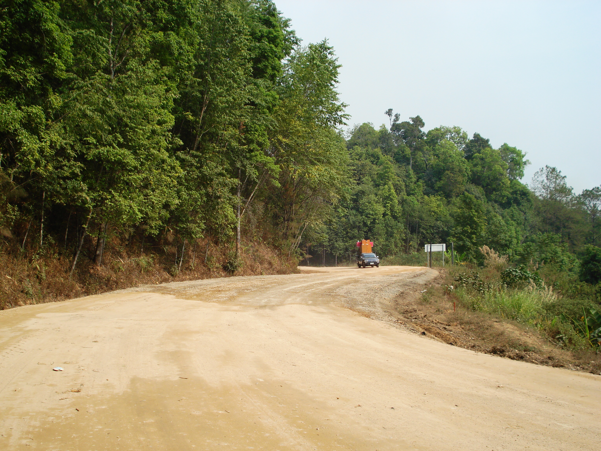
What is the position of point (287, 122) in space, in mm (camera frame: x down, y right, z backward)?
(-6783, -879, -25719)

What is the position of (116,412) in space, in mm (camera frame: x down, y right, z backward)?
(1836, -1811, -3850)

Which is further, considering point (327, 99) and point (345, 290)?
point (327, 99)

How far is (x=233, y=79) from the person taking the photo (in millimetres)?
18750

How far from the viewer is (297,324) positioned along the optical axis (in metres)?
8.84

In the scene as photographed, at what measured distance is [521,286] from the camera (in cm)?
1541

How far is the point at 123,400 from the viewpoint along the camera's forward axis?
416 centimetres

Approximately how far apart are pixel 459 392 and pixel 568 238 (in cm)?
7653

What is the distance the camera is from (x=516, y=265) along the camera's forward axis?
23.9 meters

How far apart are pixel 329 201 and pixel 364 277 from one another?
37.1 feet

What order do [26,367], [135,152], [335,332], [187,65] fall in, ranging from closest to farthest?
[26,367] → [335,332] → [135,152] → [187,65]

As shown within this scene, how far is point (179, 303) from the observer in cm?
1080

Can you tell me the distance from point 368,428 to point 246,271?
19.6 m

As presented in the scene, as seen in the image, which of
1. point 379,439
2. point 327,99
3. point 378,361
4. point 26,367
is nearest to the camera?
point 379,439

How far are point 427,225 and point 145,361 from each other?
241 feet

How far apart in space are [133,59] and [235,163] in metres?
8.70

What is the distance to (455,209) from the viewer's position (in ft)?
251

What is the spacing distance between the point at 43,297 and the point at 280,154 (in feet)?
57.1

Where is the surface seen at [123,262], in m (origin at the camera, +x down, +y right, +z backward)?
(1.49, -7.04, -15.62)

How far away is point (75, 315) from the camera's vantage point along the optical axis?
8664 mm

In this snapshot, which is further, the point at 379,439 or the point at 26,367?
the point at 26,367

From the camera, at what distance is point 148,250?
1783 cm

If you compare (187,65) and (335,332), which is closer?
(335,332)
